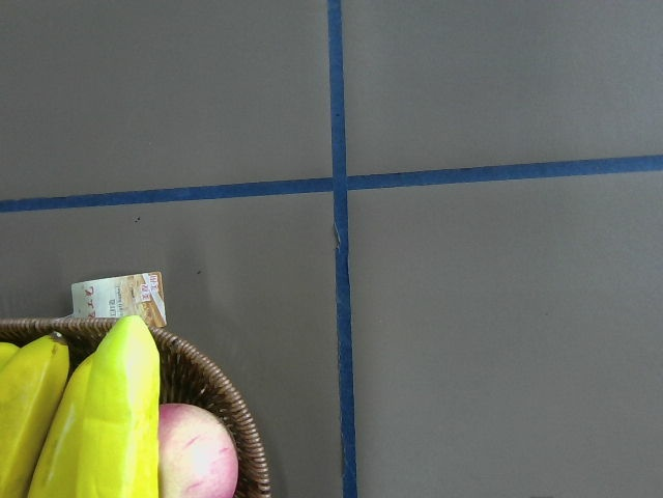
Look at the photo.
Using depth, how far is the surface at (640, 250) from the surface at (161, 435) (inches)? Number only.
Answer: 12.6
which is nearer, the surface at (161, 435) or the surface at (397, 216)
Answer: surface at (161, 435)
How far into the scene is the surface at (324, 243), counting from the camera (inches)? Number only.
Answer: 13.6
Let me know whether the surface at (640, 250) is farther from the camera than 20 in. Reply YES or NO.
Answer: NO.
